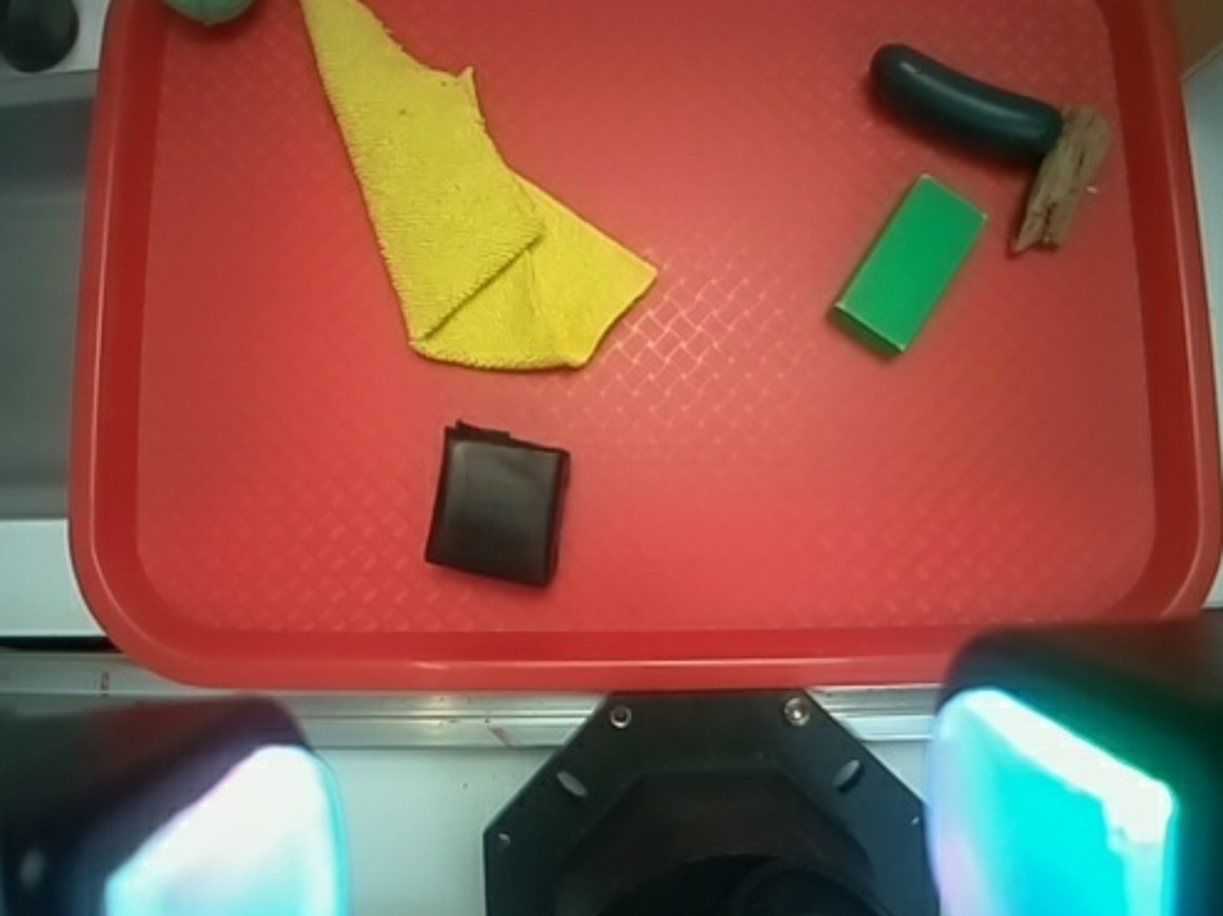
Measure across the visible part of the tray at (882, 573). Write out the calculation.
True size ≈ 40.1 cm
Edges: (82, 284), (1201, 284)
Size in the image = 1201 - 82 = 1119 px
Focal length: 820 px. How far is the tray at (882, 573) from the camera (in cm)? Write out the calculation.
Distance from the camera = focal length × true size / size in the image = 820 × 40.1 / 1119 = 29.4 cm
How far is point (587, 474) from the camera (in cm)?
28.9
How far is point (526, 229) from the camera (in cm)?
29.0
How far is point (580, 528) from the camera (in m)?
0.288
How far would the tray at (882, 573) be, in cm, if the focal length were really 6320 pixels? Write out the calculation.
Distance from the camera = focal length × true size / size in the image = 6320 × 40.1 / 1119 = 226.5 cm
